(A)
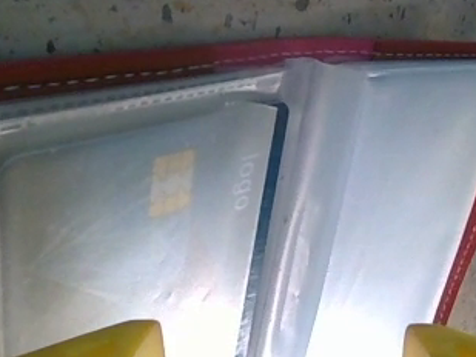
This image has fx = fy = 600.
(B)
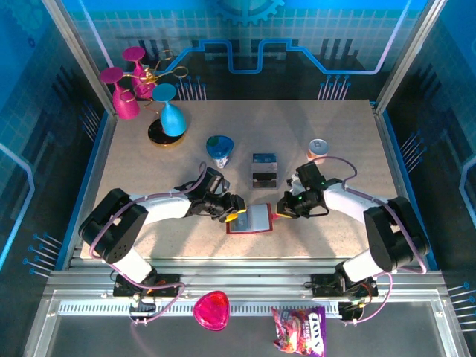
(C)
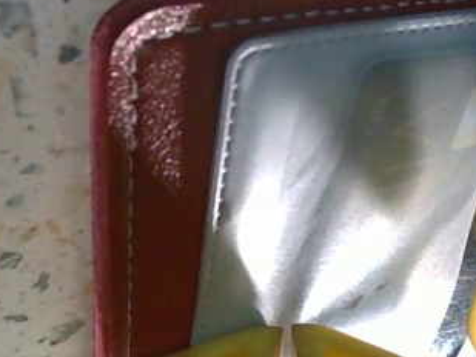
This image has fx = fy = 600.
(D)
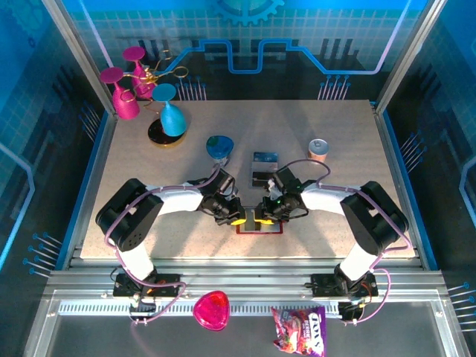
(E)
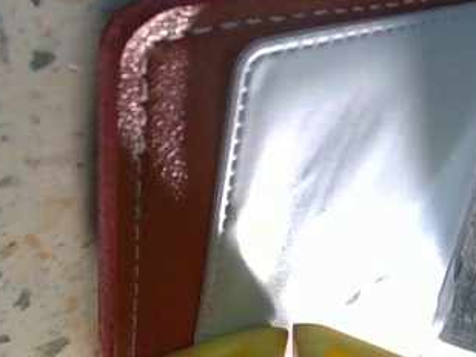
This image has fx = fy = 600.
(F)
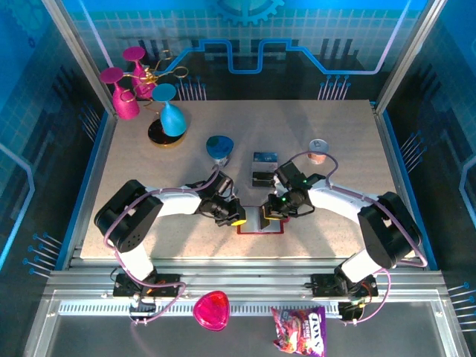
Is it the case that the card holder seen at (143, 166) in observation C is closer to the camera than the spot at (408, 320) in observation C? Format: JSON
{"result": true}
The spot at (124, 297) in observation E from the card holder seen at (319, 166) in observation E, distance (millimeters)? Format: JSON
{"result_mm": 31}
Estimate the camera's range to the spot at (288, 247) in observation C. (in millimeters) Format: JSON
{"result_mm": 85}
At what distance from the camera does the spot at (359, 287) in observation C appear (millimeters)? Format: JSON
{"result_mm": 102}
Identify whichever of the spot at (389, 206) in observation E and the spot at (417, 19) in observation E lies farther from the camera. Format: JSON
{"result": "spot at (389, 206) in observation E"}
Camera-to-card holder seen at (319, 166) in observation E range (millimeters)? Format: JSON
{"result_mm": 83}
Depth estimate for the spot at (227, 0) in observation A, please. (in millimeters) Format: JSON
{"result_mm": 100}
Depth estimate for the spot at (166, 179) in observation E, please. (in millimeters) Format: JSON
{"result_mm": 68}
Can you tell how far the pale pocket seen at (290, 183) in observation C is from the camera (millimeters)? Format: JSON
{"result_mm": 78}
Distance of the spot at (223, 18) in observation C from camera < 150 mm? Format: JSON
{"result": true}
